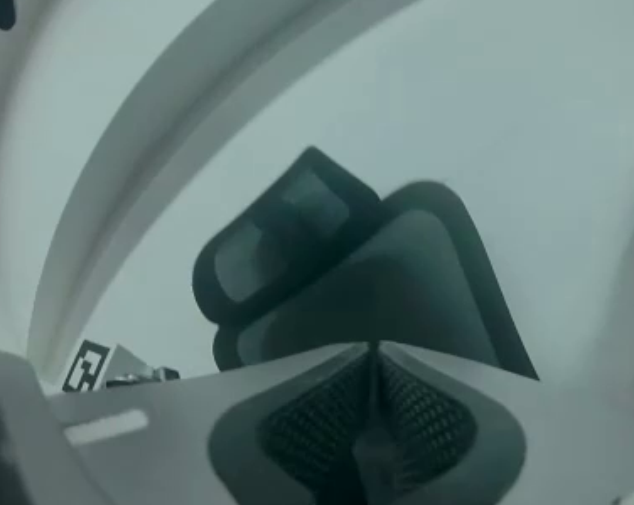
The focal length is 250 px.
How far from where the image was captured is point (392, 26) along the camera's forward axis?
1.331 ft

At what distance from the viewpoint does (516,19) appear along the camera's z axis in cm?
29.8

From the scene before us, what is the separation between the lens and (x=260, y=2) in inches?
15.96

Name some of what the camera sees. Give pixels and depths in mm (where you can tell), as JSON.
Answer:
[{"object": "bag", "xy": [363, 482]}, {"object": "chair", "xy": [344, 263], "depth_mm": 423}]

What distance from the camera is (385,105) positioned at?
1.390 ft

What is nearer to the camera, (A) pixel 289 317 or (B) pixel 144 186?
(A) pixel 289 317

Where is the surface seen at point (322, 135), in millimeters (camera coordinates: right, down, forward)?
(5, -231, 477)

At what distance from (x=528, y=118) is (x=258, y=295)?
0.606 m

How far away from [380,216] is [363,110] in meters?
0.226

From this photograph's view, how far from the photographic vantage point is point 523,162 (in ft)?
1.094

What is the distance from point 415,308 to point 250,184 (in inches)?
16.44

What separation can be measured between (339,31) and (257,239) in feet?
1.599

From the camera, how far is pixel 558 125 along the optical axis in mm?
300

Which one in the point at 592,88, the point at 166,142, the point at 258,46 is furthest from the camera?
the point at 166,142

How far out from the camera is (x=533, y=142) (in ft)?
1.062

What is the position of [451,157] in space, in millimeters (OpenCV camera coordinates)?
(230, -167, 383)

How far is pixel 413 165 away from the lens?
0.409 m

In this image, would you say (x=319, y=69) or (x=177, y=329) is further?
(x=177, y=329)
